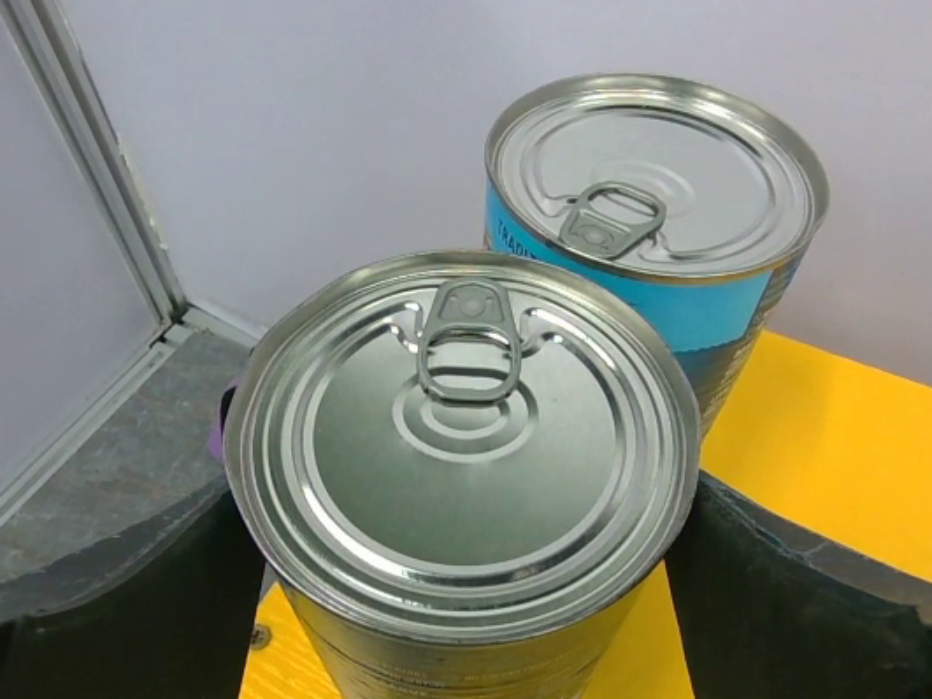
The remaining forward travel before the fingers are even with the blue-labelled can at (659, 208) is 6 centimeters.
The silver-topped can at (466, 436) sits 3 centimeters from the gripper's fingertips.
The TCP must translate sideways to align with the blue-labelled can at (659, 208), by 5 centimeters to the right.
